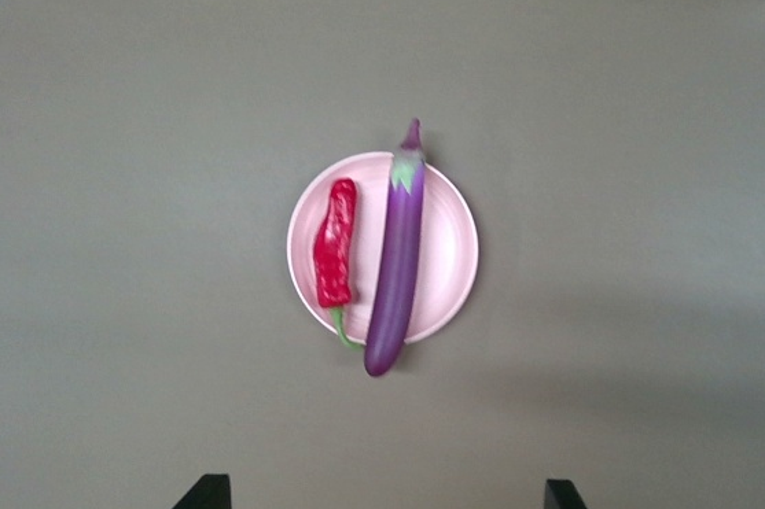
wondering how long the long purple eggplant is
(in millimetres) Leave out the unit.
251
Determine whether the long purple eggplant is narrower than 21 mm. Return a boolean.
false
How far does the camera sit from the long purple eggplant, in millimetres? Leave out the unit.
517
